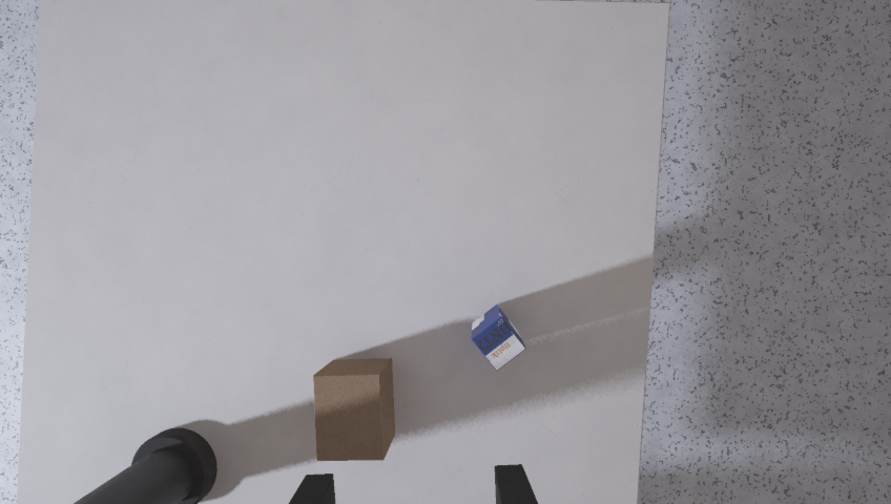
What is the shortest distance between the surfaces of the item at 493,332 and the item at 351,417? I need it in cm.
10 cm
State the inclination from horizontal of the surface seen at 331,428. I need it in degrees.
0°
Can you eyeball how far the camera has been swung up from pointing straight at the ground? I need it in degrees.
4°
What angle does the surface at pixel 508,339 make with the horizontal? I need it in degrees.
0°
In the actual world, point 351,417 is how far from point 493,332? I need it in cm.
16 cm
